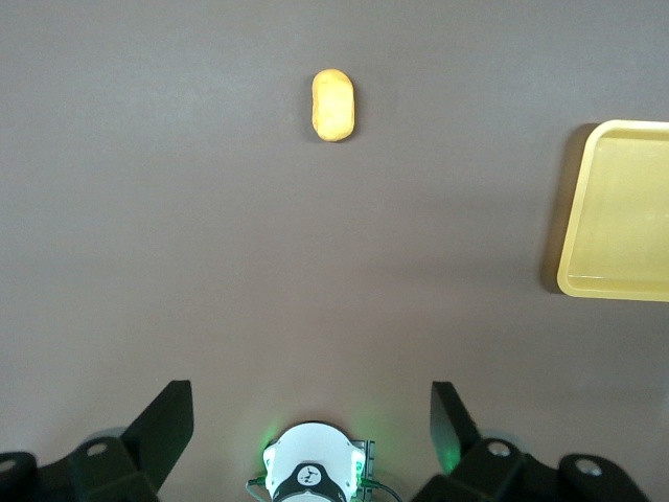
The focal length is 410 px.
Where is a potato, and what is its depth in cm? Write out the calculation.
Pixel: (335, 106)
Edges: (333, 69), (333, 141)
Span in the image = 141 − 69 = 72 px
True span ≈ 9.2 cm
Distance from the camera = focal length × true span ÷ span in the image = 410 × 9.2 ÷ 72 = 52.4 cm
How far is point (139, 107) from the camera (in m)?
0.590
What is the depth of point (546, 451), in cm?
70.7
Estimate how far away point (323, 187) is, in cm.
60.9
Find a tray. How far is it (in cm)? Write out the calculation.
Pixel: (617, 209)
Edges: (612, 298), (620, 120)
Span in the image = √((620 − 612)² + (298 − 120)²) = 178 px
True span ≈ 26.0 cm
Distance from the camera = focal length × true span ÷ span in the image = 410 × 26.0 ÷ 178 = 59.9 cm
